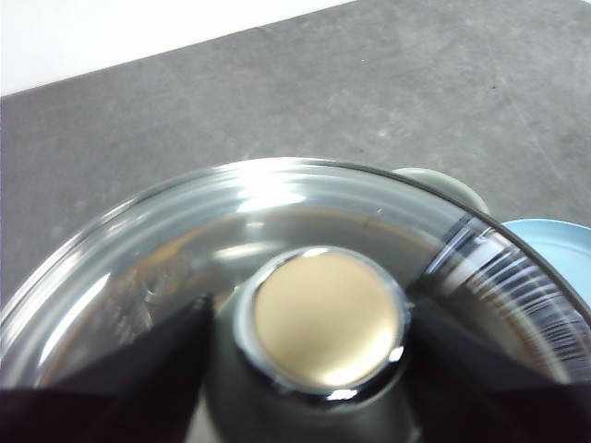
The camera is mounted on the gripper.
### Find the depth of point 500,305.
189 millimeters

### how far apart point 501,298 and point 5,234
380 millimeters

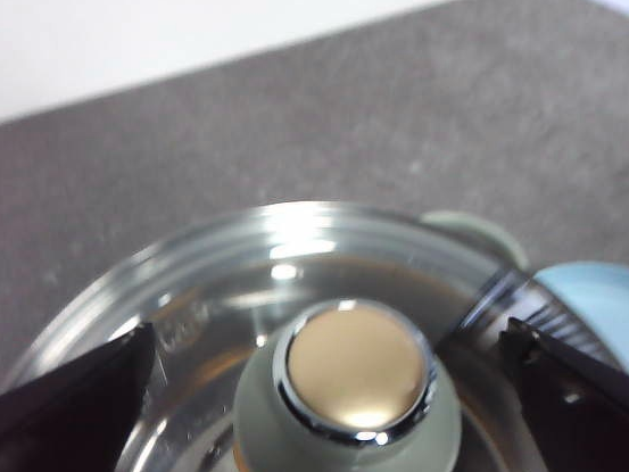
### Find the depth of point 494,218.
461 millimeters

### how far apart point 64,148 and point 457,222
395 millimeters

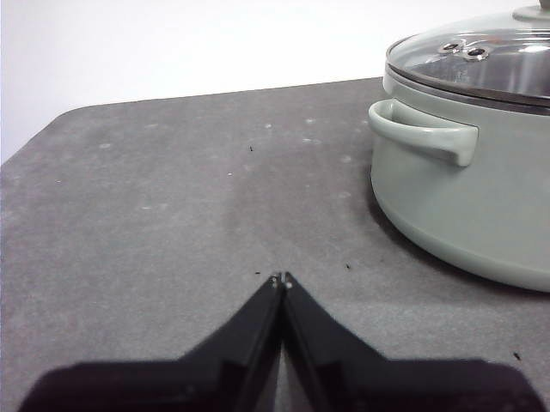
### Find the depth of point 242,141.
541 millimeters

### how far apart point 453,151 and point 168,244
246 millimeters

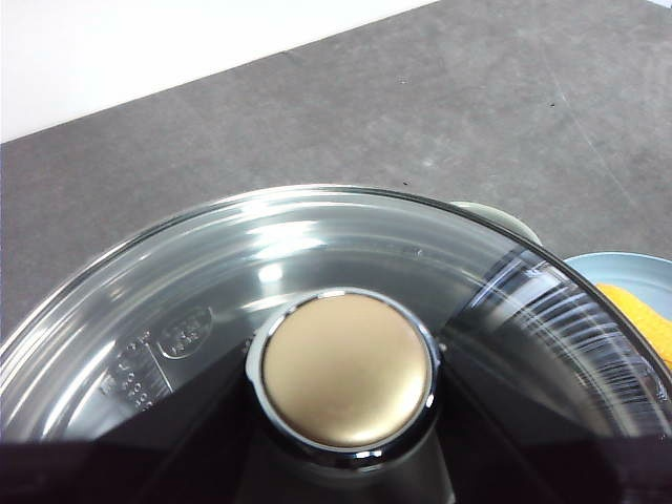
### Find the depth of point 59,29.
459 millimeters

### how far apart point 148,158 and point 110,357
370 millimeters

